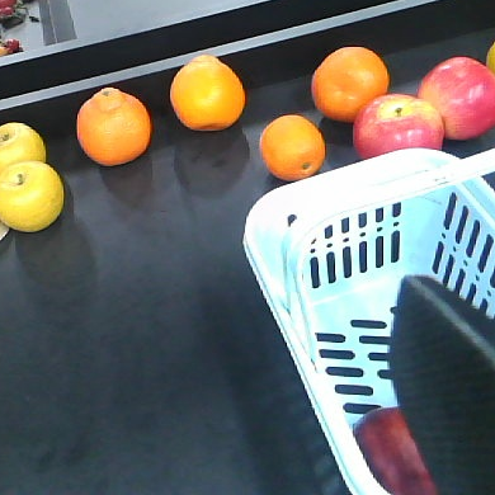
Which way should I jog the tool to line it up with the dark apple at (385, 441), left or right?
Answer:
Right.
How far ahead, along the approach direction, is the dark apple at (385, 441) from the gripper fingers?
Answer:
Around 24.2 cm.
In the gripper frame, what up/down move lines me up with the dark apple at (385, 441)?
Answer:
27.6 cm down.
